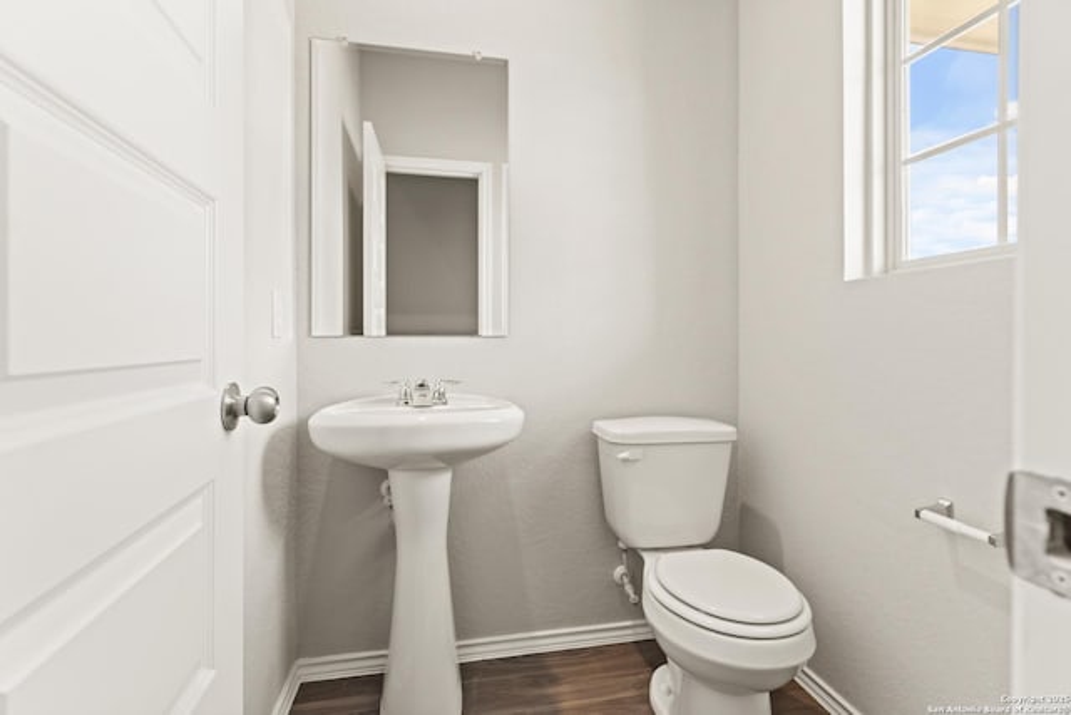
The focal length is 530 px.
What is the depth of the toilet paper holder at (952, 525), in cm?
114.0
